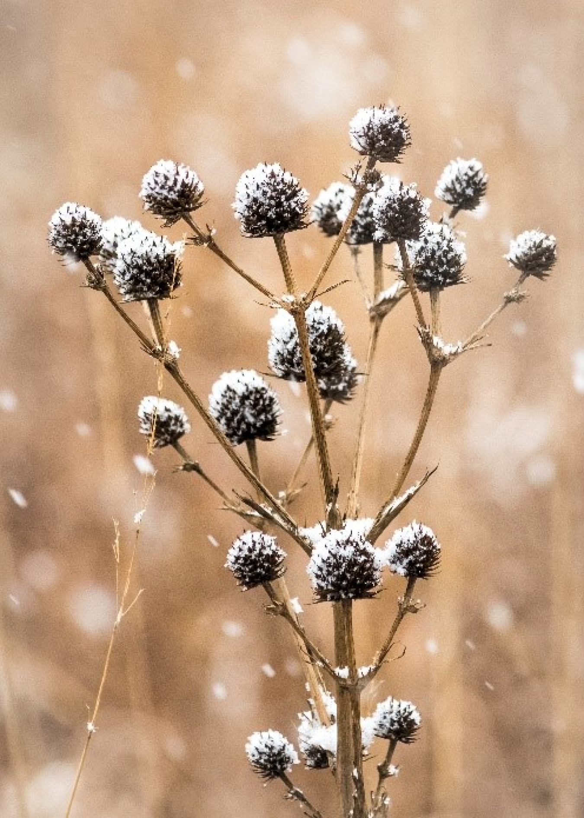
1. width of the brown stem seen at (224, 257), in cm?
Roughly 0.2 centimetres.
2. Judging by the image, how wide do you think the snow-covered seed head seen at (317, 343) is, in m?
Roughly 0.020 metres.
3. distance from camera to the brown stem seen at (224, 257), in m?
Roughly 0.334 metres.
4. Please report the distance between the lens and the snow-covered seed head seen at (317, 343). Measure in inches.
Roughly 14.6 inches.
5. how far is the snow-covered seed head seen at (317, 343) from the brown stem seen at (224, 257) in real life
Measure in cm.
Roughly 4.7 centimetres.
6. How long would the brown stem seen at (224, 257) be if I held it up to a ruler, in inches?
Roughly 1.2 inches.
